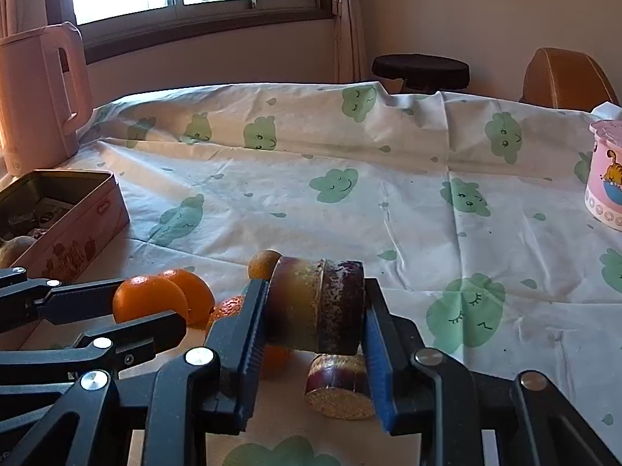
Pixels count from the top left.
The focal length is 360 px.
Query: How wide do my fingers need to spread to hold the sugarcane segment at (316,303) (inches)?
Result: 1.2 inches
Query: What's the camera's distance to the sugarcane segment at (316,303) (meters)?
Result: 0.103 meters
